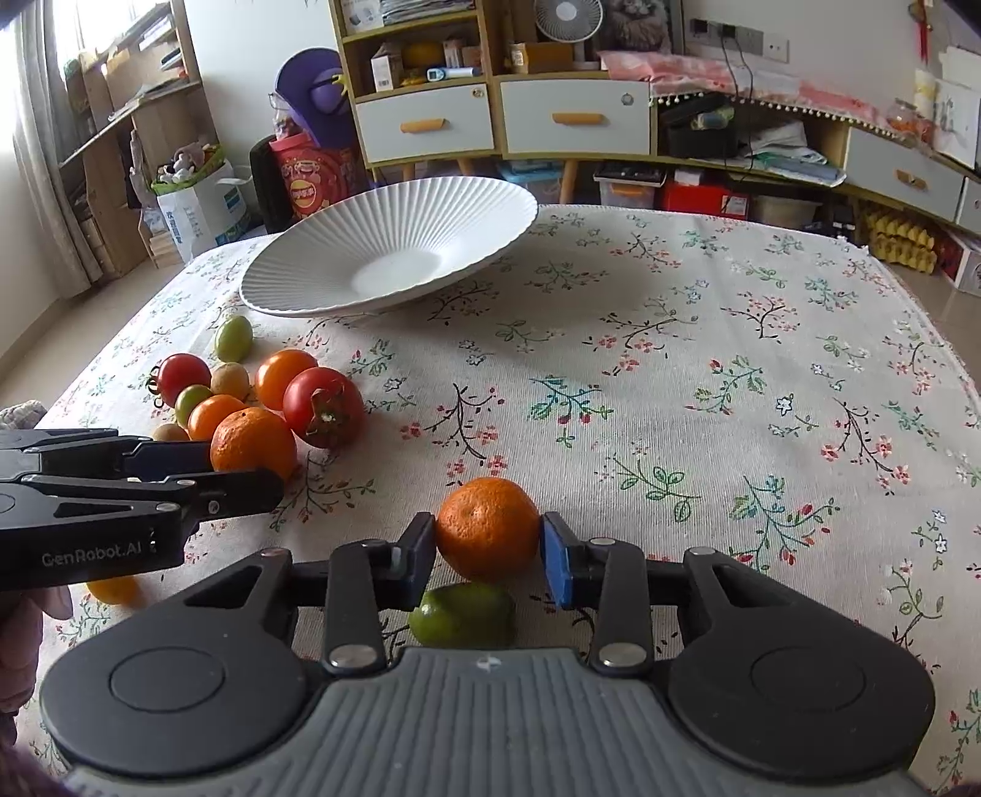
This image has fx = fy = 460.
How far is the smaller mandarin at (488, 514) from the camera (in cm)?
14.0
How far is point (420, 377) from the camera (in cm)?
23.5
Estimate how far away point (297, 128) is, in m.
1.12
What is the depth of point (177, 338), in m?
0.32
